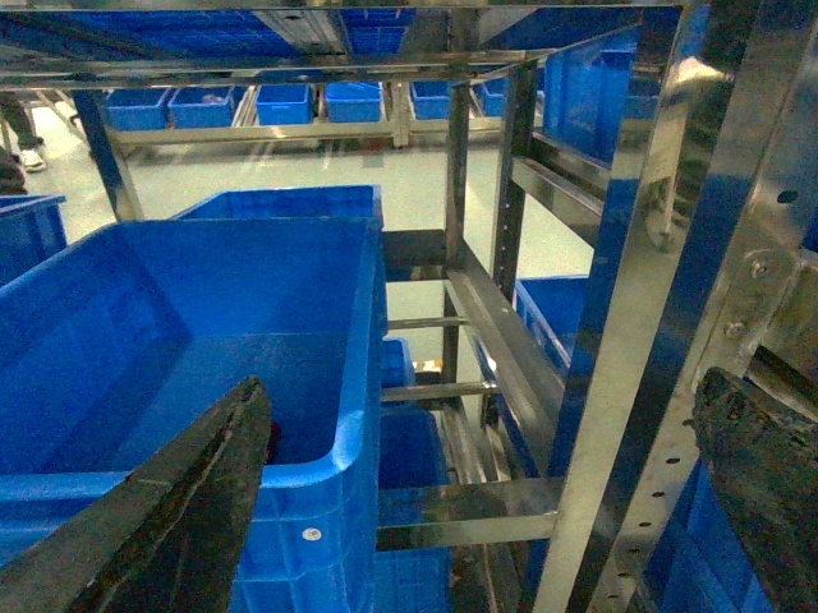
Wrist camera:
Prompt: Work out how much the end effector should move sideways and vertically to point at the horizontal rail seen at x=532, y=505. [centimeters] Leave out the unit. Positive means right and up.
Response: 9.2, -32.1

Prompt: Is the horizontal rail seen at x=532, y=505 still farther away than 20 cm along the line the tool tip is pointing?
Response: yep

